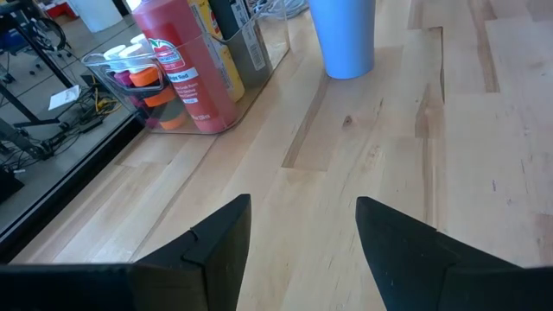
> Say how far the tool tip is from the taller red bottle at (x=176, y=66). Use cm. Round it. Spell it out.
Twenty-one centimetres
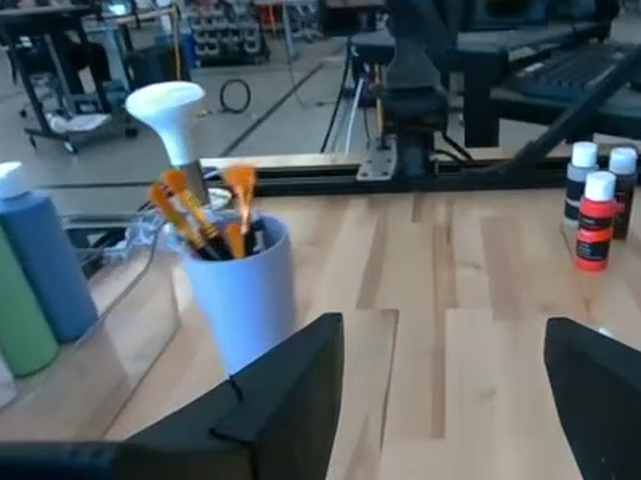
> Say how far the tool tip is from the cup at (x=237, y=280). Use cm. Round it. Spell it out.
Twenty-seven centimetres
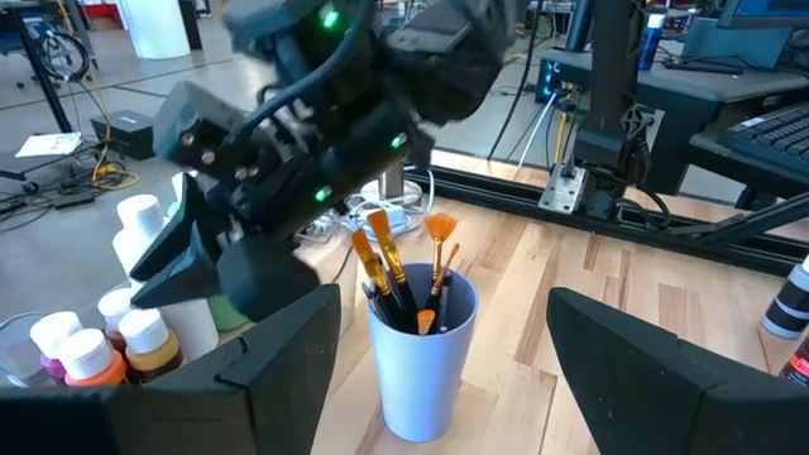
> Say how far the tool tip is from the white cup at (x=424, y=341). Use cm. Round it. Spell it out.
Fifteen centimetres
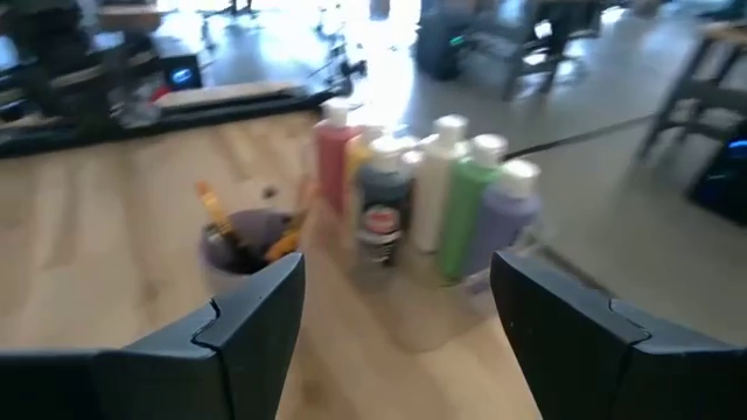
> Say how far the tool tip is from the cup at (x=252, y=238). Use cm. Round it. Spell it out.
Twenty-three centimetres
